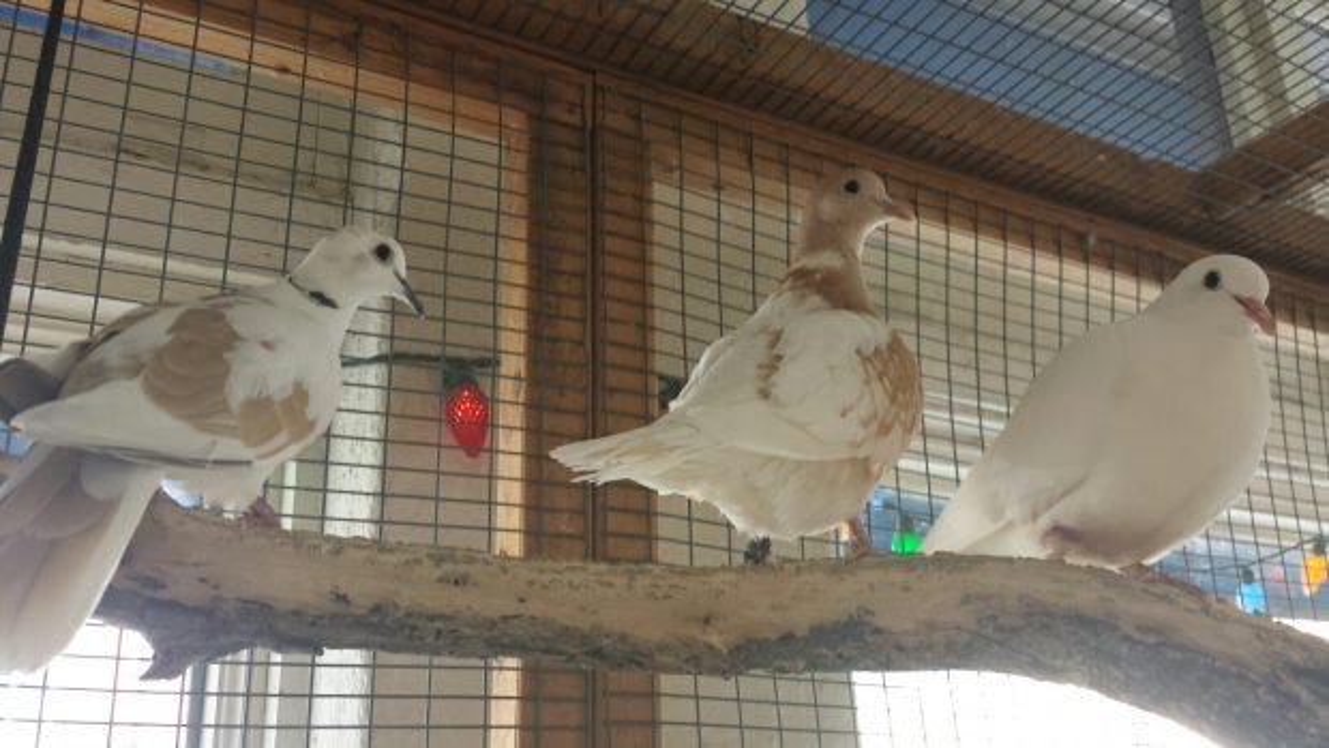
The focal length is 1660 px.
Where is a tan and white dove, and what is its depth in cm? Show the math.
Location: (787, 393)
Edge pixels: (714, 504), (912, 213)
Apparent span = √((912 − 714)² + (504 − 213)²) = 352 px
Real span ≈ 17.0 cm
Distance = focal length × real span / apparent span = 1660 × 17.0 / 352 = 80.2 cm
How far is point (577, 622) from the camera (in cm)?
64.6
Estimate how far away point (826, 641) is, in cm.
66.9
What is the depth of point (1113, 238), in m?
1.131
